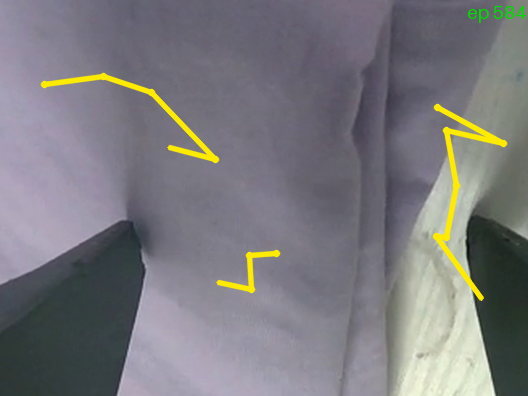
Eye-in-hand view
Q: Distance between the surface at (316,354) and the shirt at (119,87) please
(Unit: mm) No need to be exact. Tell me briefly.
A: approx 84 millimetres
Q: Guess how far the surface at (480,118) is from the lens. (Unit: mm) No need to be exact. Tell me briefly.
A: 136 millimetres from the camera.
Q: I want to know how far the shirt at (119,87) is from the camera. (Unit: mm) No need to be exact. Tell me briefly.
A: Approximately 146 millimetres.
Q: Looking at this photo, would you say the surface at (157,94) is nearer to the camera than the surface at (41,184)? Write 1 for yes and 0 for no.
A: 1
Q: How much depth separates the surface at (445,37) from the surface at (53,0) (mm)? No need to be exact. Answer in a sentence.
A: The surface at (53,0) is farther by 21 millimetres.
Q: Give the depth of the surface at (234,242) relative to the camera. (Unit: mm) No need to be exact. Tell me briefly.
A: About 158 millimetres from the camera.
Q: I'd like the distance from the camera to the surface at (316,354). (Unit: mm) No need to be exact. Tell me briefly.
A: Roughly 171 millimetres.
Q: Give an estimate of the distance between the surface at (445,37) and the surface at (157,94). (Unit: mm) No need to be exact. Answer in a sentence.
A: The distance is about 63 millimetres.
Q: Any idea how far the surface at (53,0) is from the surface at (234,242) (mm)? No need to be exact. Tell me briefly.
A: Around 68 millimetres.
